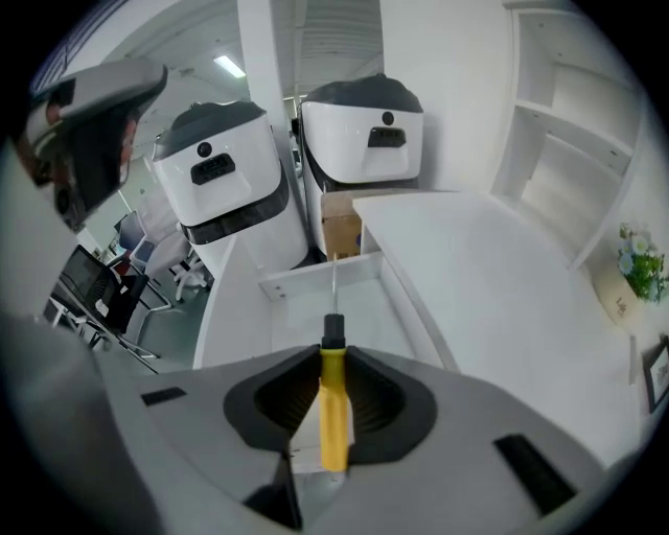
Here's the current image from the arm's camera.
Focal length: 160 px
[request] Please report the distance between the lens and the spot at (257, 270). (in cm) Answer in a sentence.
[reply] I'd say 33 cm.
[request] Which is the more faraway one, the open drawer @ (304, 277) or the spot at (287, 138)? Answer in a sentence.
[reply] The spot at (287, 138) is further.
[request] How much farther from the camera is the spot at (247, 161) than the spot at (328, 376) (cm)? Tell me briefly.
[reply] 37 cm, approximately.
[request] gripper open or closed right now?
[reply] Closed on an object
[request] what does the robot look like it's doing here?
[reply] It's holding a yellow-handled screwdriver over an open white drawer, either putting it in or taking it out.
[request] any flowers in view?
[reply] Yes, on the right
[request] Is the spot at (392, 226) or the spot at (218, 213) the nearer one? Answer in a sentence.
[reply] That would be the spot at (392, 226).
